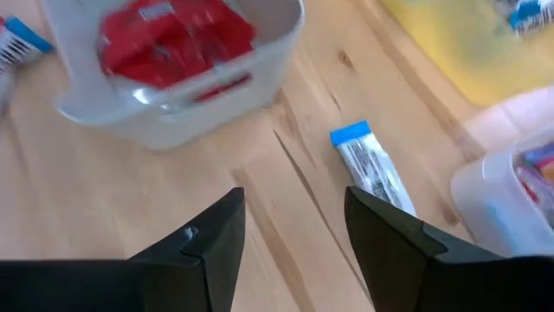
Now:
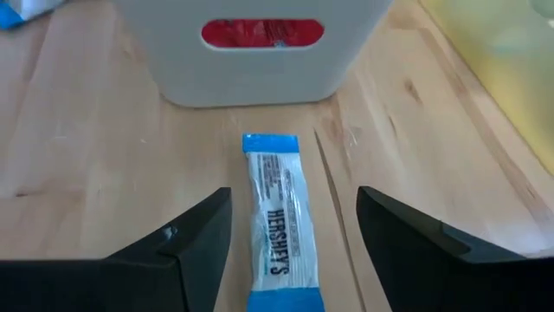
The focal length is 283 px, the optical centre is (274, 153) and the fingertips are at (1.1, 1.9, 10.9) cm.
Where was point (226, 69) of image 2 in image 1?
[187, 122]
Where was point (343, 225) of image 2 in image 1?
[320, 210]
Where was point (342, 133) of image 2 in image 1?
[296, 122]
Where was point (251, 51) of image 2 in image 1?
[203, 107]
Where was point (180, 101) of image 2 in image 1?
[159, 147]
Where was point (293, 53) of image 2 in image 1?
[236, 94]
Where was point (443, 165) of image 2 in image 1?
[382, 122]
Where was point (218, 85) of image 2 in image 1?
[185, 130]
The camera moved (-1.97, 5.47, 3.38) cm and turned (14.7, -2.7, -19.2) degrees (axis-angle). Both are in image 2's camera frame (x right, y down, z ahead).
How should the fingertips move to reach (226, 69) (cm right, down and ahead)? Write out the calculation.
Same point in image 1: (187, 122)
Lens distortion: small
With the camera's turn undone = (187, 122) rotated by (-14.7, 2.7, 19.2) degrees = (205, 169)
Shift in y = 169 − 69 = 100 px
Pixels from centre = 169 − 153 = 16 px
Depth = (focal length × move down − pixels from centre × move ahead) / shift = (283 × 5.47 − 16 × 3.38) / 100 = (1548.01 − 54.08) / 100 = 1493.93 / 100 = 14.9 cm
Right of the camera = (x − centre x) × depth / focal length = (226 − 274) × 14.9 / 283 = -2.5 cm
Down from the camera = (y − centre y) × depth / focal length = (69 − 153) × 14.9 / 283 = -4.4 cm
Offset = (right, down, depth) − fingertips = (-2.5, -4.4, 14.9) − (1.1, 1.9, 10.9) = (-3.6, -6.3, 4.0) cm
Between the fingers? no
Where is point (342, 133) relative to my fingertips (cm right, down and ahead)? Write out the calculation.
Same point in image 1: (296, 122)
Lens distortion: small
With the camera's turn undone = (296, 122) rotated by (-14.7, 2.7, 19.2) degrees = (306, 205)
Shift in y = 205 − 133 = 72 px
Pixels from centre = 205 − 153 = 52 px
Depth = (focal length × move down − pixels from centre × move ahead) / shift = (283 × 5.47 − 52 × 3.38) / 72 = (1548.01 − 175.76) / 72 = 1372.25 / 72 = 19.1 cm
Right of the camera = (x − centre x) × depth / focal length = (342 − 274) × 19.1 / 283 = 4.6 cm
Down from the camera = (y − centre y) × depth / focal length = (133 − 153) × 19.1 / 283 = -1.3 cm
Offset = (right, down, depth) − fingertips = (4.6, -1.3, 19.1) − (1.1, 1.9, 10.9) = (3.5, -3.2, 8.2) cm
Between the fingers? no
